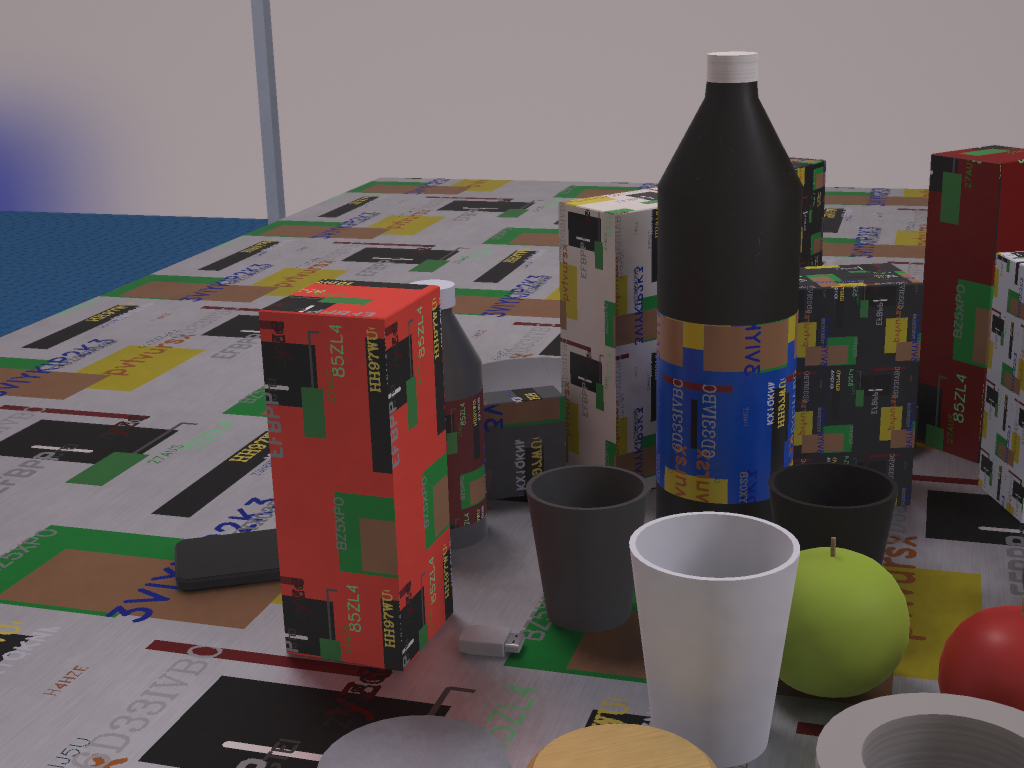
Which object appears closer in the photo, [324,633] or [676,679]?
[676,679]

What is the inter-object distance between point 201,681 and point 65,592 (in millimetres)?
159

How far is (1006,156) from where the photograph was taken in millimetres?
1000

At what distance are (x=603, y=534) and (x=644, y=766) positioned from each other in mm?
188

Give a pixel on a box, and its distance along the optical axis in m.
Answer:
(359, 468), 0.731 m

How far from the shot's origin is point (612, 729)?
2.078ft

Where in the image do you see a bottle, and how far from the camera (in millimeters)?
(726,303), 834 millimeters

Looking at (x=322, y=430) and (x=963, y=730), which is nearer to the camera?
(x=963, y=730)

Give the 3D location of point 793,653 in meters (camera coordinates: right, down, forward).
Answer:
(0.140, 0.134, 0.696)

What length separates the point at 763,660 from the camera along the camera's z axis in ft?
2.121

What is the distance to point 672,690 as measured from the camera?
2.151 ft

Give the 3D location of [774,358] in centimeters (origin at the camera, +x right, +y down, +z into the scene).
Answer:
(16.0, -1.6, 85.1)

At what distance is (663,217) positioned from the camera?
0.849 m

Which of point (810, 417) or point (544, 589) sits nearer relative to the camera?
point (544, 589)

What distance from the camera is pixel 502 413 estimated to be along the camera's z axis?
3.207 feet

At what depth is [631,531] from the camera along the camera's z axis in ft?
2.566

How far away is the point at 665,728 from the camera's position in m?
0.669

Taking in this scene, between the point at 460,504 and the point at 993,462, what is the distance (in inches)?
14.68

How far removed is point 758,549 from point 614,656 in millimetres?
126
